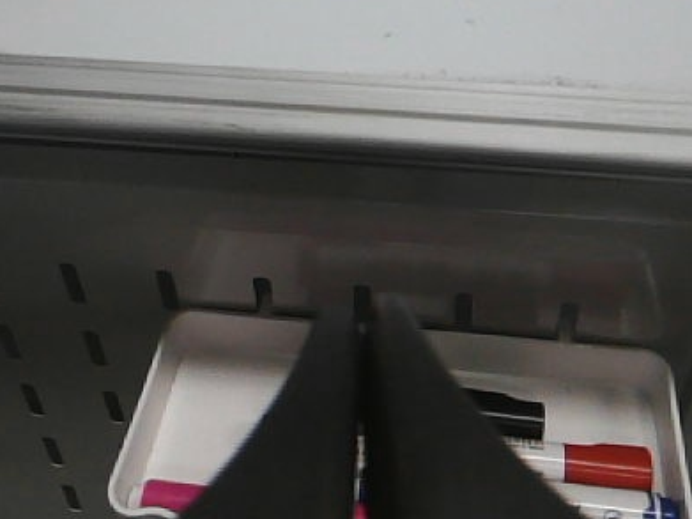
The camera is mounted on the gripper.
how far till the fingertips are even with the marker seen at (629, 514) About 139 millimeters.
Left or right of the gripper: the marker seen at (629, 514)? Right.
